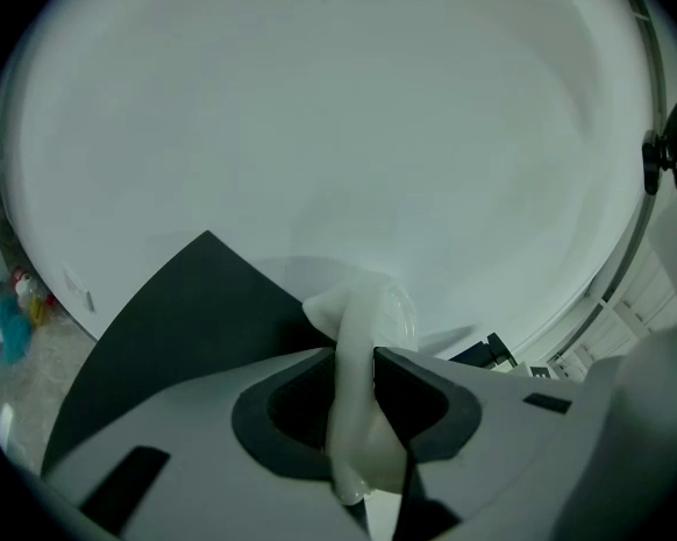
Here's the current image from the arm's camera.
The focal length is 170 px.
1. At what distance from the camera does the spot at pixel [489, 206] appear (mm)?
136 millimetres.
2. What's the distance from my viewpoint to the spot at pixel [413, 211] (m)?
Looks like 0.138 metres.
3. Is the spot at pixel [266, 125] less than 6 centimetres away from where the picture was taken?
nope
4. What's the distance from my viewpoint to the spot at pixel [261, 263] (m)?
Its depth is about 0.156 metres.
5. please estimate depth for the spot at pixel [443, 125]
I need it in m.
About 0.097 metres.
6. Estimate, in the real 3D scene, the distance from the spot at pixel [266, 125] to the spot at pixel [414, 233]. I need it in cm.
Roughly 14.7 centimetres.
